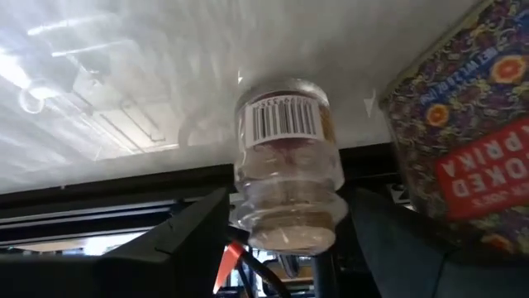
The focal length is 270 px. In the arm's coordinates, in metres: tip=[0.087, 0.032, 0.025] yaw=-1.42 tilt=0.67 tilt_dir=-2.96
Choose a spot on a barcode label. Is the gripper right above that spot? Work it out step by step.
Barcode label: pixel (282, 117)
Spot straight below the gripper: (285, 120)
Gap right in the picture ≈ -0.005 m
Gap up in the picture ≈ 0.029 m
Picture right, in the arm's axes = (cos(yaw), sin(yaw)) = (cos(-1.42), sin(-1.42)) = (0.150, -0.989)
Picture up, in the arm's axes = (-sin(yaw), cos(yaw)) = (0.989, 0.150)
Move = gap right * picture right + gap up * picture up = -0.005 * (0.150, -0.989) + 0.029 * (0.989, 0.150) = (0.028, 0.009) m
Goal = tip + move = (0.087, 0.032) + (0.028, 0.009) = (0.115, 0.041) m
Length of the move = sqrt(0.028^2 + 0.009^2) = 0.029 m
Lined up (within 0.02 m)? 0.029 >= 0.02, so no
